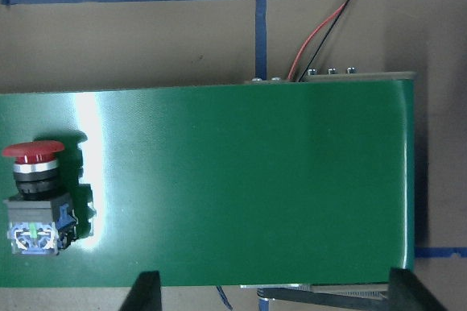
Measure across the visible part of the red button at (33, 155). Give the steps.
True size ≈ 1.6 cm
Opposite edges: (32, 142), (34, 163)
Size in pixels = √((34 − 32)² + (163 − 142)²) = 21 px
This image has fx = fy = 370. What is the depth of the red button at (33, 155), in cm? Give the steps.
Depth = focal length × true size / size in pixels = 370 × 1.6 / 21 = 28.2 cm
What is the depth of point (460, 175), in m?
0.342
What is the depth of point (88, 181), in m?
0.285
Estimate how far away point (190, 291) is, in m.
0.362
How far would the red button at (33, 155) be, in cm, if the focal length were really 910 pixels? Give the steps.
Depth = focal length × true size / size in pixels = 910 × 1.6 / 21 = 69.3 cm
